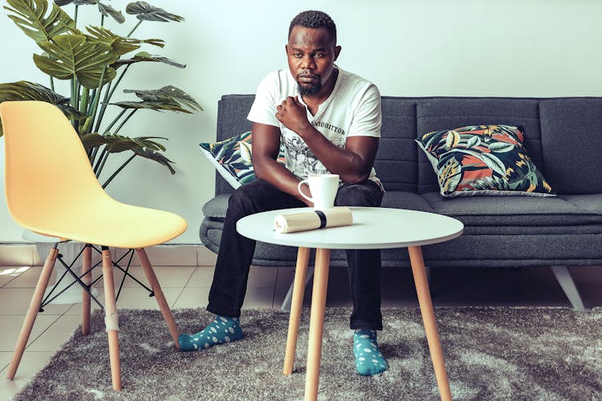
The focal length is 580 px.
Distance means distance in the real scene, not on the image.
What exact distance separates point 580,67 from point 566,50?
0.11 metres

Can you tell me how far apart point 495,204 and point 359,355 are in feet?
2.87

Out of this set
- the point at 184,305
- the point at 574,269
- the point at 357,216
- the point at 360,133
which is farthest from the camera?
the point at 574,269

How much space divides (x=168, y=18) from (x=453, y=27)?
135cm

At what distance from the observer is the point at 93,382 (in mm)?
1543

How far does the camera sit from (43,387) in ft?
4.94

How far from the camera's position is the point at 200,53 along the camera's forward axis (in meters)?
2.83

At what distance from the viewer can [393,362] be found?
65.7 inches

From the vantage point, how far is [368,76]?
2.86m

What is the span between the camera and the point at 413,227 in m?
1.36

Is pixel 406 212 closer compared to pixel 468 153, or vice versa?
pixel 406 212

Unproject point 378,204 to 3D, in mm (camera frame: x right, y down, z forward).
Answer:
(252, 14, 1903)

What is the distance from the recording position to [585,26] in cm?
283

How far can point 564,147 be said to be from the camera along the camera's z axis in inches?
101

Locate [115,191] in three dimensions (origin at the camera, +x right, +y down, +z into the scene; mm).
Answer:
(-919, -46, 2902)

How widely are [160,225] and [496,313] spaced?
123cm

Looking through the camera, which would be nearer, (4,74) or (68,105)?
(68,105)

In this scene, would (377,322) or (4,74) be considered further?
(4,74)

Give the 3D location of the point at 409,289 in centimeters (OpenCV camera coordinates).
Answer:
(46, 37, 245)

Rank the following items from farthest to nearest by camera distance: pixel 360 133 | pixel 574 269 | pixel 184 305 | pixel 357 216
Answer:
pixel 574 269 > pixel 184 305 > pixel 360 133 > pixel 357 216

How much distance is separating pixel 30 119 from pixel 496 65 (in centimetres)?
213

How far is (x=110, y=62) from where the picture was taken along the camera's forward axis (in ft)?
6.84

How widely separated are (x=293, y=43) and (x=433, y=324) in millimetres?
943
